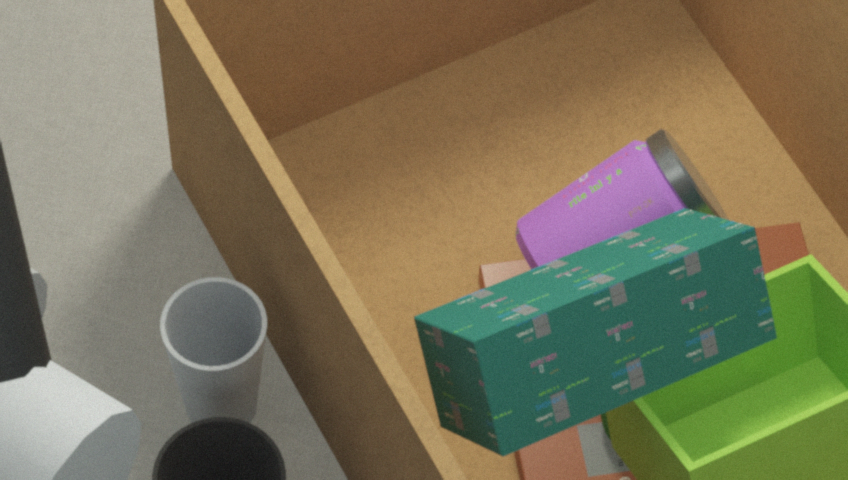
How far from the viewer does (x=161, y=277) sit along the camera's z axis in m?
1.703

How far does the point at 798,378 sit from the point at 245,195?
37.0cm

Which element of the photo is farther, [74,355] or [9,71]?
[9,71]

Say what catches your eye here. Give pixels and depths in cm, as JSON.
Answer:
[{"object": "cup", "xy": [216, 338], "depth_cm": 162.5}]

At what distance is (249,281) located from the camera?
1661 mm

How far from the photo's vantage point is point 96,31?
5.923 ft

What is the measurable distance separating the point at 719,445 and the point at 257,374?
0.294 metres

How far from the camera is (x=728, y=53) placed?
1.787m

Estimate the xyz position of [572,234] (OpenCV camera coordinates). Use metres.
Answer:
(0.094, -0.003, 1.594)

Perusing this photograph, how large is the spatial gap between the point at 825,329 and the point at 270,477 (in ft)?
1.181

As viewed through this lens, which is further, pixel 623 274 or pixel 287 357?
pixel 287 357

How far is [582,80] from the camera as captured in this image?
5.876 feet

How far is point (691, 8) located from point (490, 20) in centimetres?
15.2

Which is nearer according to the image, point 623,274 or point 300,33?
point 623,274

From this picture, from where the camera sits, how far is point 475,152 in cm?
175.7

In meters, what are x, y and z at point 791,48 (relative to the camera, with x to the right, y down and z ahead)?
(0.247, -0.129, 1.689)

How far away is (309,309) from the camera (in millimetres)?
1527

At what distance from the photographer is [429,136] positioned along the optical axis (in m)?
1.763
